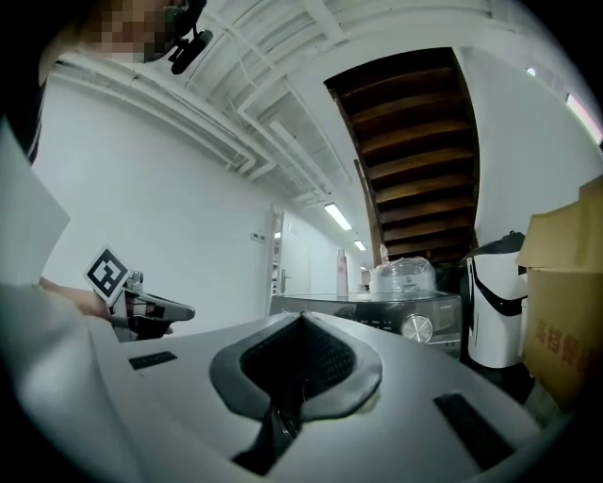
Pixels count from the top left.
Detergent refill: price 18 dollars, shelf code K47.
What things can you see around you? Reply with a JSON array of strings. ["appliance with a round dial", "bottle", "item in clear plastic", "cardboard box", "white and black object", "wooden stairs", "ceiling lights", "black and white square marker", "person"]
For the log: distance between the washing machine at 386,317 and the spot at 213,158? About 201 centimeters
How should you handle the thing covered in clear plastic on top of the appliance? Grip it gently and firmly through the loose plastic so that it doesn't slip or tear.
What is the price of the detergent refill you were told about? 18 dollars
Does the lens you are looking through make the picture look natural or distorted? It looks distorted, with a wide fisheye curve and dark corners.
